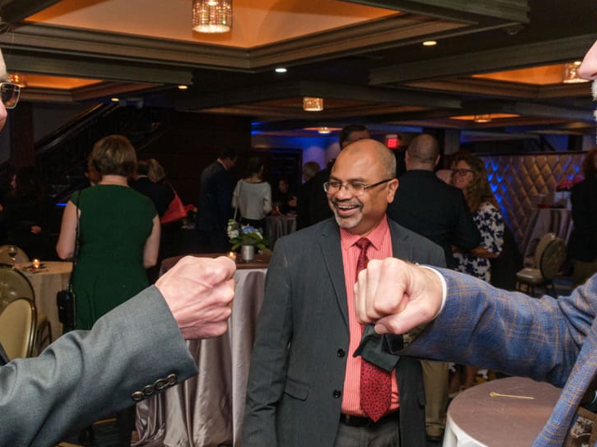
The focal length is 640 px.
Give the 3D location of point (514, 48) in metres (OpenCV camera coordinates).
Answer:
(2.51, -2.06, 7.68)

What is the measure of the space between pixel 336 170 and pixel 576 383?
1425 mm

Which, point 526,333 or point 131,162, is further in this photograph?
point 131,162

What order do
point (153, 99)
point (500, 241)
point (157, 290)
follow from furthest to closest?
point (153, 99) → point (500, 241) → point (157, 290)

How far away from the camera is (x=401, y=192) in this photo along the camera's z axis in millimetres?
4058

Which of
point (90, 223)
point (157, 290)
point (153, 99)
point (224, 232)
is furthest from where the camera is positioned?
point (153, 99)

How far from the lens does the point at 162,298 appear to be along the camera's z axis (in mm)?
988

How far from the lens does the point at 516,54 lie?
302 inches

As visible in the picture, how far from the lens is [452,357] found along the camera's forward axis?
3.94 feet

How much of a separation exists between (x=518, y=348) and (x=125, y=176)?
2.83 meters

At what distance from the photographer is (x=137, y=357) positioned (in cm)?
94

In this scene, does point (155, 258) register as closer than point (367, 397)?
No

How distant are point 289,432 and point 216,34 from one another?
5861mm

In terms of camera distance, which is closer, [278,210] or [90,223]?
[90,223]

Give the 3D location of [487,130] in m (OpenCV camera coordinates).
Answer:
(5.15, -2.55, 17.94)

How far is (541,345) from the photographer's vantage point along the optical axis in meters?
1.25

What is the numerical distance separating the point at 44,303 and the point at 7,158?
965 centimetres

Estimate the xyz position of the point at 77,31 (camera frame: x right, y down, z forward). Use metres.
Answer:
(-2.19, -1.90, 6.14)

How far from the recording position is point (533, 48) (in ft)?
24.6

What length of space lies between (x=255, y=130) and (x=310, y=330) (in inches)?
643

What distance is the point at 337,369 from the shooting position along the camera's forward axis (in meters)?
2.08

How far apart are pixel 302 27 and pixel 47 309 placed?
3.97 meters

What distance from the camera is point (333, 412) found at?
206 centimetres
